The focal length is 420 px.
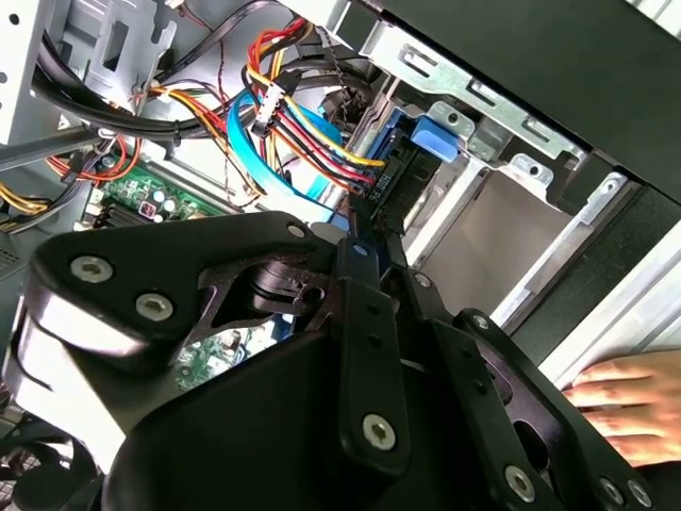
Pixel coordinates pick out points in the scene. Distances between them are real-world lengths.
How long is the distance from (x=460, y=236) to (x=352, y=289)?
8.70 inches

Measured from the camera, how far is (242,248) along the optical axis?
0.306ft

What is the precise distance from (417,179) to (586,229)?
0.06 metres

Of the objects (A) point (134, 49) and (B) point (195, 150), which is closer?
(A) point (134, 49)

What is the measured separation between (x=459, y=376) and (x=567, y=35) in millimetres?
108

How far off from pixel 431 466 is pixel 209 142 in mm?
287

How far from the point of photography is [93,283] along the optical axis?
2.61 inches

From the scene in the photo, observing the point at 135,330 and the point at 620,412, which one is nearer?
the point at 135,330

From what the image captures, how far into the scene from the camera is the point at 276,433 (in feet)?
0.21

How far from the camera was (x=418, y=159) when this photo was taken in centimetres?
16.0

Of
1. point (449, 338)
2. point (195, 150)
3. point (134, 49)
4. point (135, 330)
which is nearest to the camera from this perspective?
point (135, 330)

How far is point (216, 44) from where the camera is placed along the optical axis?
28.2cm

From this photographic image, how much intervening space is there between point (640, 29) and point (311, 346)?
0.435ft

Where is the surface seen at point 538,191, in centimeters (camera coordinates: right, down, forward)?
(7.7, -2.4, 16.1)

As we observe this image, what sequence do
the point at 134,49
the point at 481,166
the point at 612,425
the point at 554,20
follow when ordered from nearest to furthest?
the point at 554,20
the point at 481,166
the point at 134,49
the point at 612,425

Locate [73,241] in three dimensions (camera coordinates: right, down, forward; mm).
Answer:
(-45, -2, 72)

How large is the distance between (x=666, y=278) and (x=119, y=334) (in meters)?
0.41

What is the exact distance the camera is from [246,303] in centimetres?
11.3

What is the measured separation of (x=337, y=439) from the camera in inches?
2.41

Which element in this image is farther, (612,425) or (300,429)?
(612,425)

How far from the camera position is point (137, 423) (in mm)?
61

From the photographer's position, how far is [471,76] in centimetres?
13.4

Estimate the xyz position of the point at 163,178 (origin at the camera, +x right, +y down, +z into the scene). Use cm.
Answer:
(-13.3, -5.7, 31.7)
